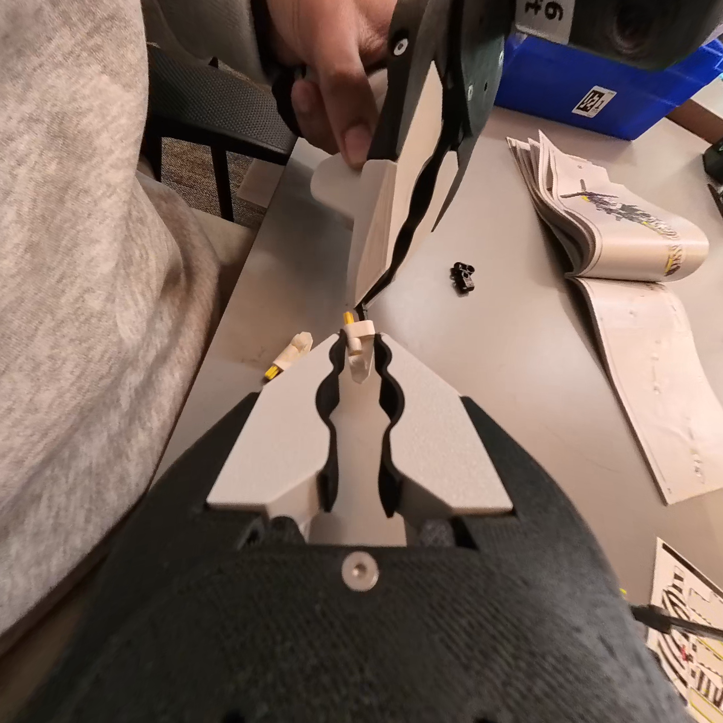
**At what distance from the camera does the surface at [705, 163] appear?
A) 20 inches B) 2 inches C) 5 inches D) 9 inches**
A

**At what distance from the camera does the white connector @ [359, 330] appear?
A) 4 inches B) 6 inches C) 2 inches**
B

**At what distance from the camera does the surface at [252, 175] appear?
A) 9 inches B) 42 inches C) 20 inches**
B

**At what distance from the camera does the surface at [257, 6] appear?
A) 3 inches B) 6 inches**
B

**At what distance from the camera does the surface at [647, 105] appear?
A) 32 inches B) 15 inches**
B

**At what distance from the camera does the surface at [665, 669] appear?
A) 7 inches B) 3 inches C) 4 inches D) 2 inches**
A

